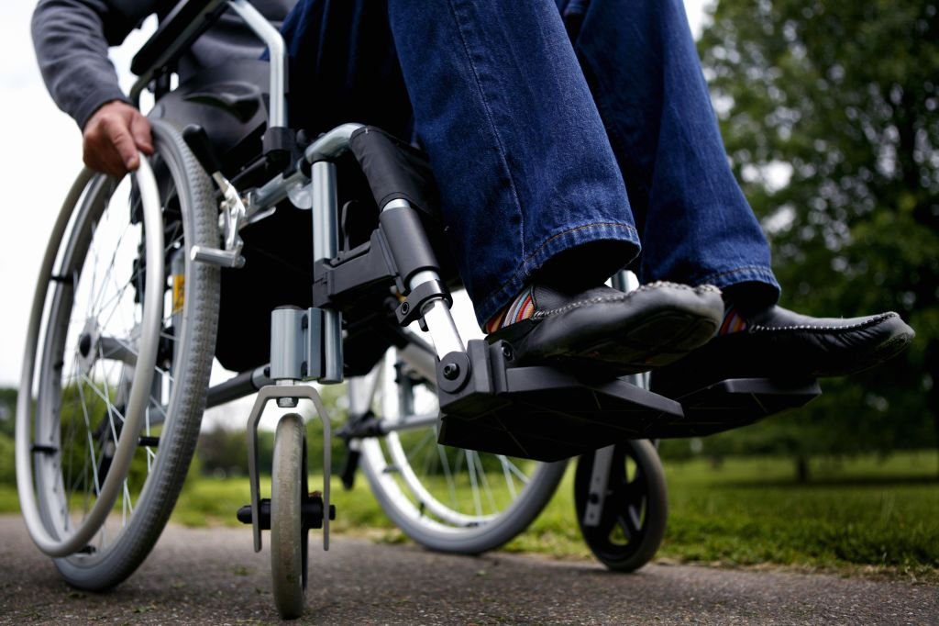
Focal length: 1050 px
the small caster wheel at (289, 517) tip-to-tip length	0.2 m.
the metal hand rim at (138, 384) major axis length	0.5 m.
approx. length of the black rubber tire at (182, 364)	0.5 m.
